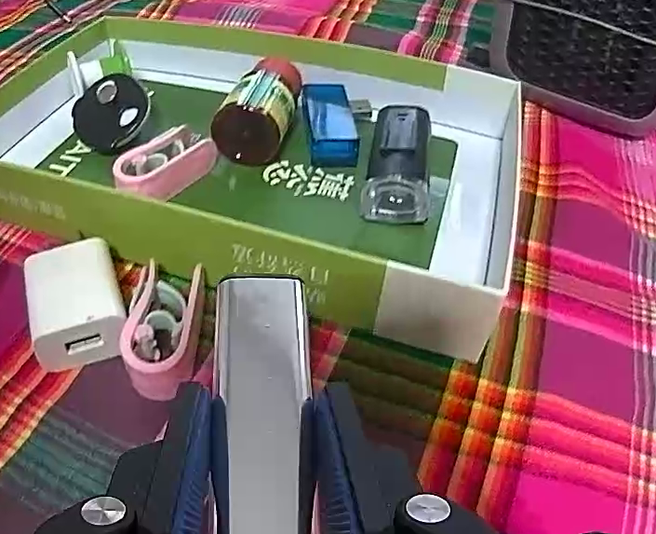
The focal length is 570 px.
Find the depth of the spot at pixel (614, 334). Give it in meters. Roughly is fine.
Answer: 0.20
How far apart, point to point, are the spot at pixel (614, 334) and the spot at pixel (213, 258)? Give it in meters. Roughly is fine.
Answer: 0.15
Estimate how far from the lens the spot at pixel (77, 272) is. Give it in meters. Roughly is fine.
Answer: 0.18
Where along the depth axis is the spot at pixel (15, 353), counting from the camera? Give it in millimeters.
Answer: 176
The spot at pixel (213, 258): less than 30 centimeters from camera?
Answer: yes
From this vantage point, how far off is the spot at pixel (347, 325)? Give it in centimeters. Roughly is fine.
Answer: 19
